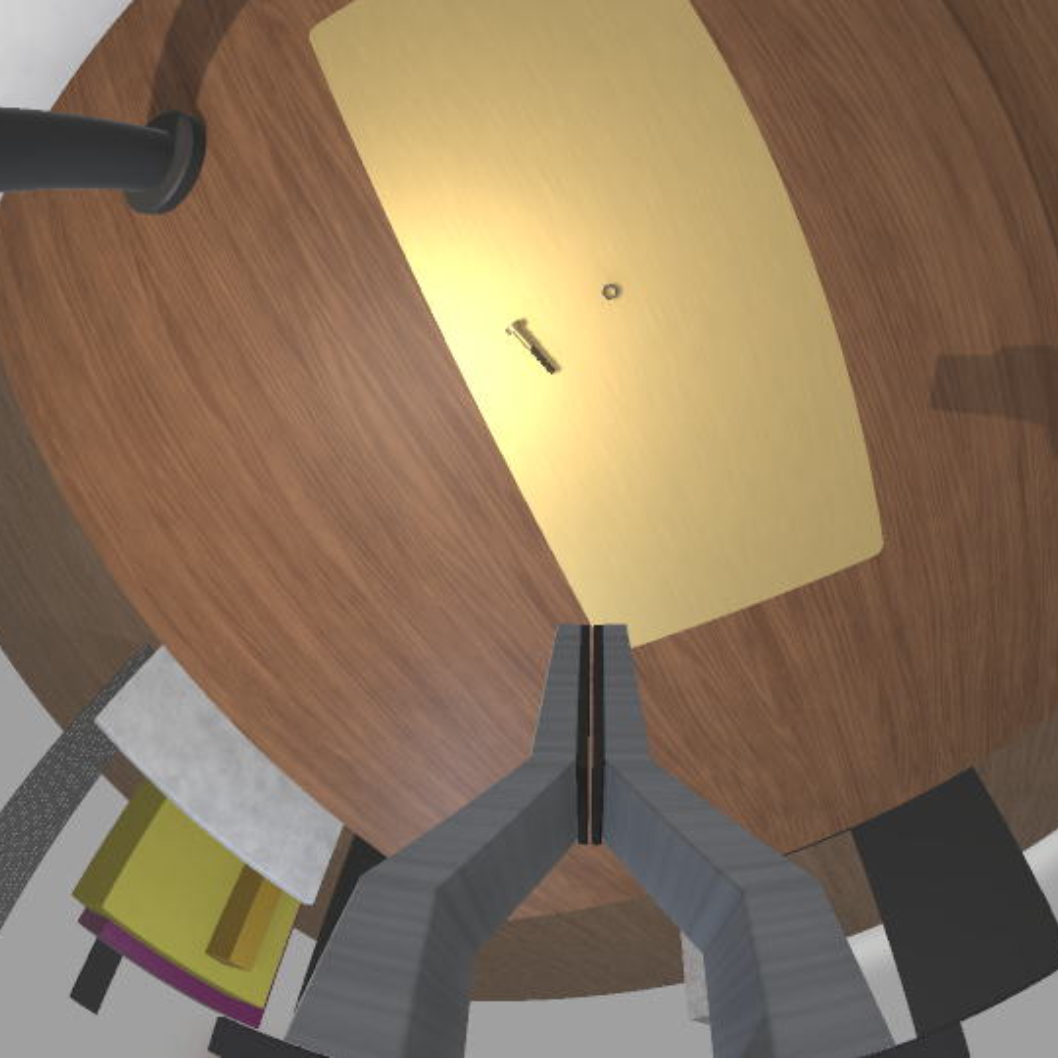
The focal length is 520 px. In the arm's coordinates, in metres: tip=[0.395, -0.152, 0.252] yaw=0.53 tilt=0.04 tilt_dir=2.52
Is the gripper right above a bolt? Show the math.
Bolt: at (529, 345)
Where the gripper would land: (600, 401)
Offset right in the picture ≈ -0.046 m
Offset up in the picture ≈ 0.038 m
Picture right, in the arm's axes = (cos(yaw), sin(yaw)) = (cos(0.53), sin(0.53)) = (0.863, 0.506)
Picture up, in the arm's axes = (-sin(yaw), cos(yaw)) = (-0.506, 0.863)
Move = offset right × picture right + offset up × picture up = -0.046 × (0.863, 0.506) + 0.038 × (-0.506, 0.863) = (-0.059, 0.010) m
Goal = tip + move = (0.395, -0.152) + (-0.059, 0.010) = (0.336, -0.142) m
Distance to move = √((-0.059)² + 0.010²) = 0.060 m
Lined up (within 0.02 m)? 0.060 ≥ 0.02, so no
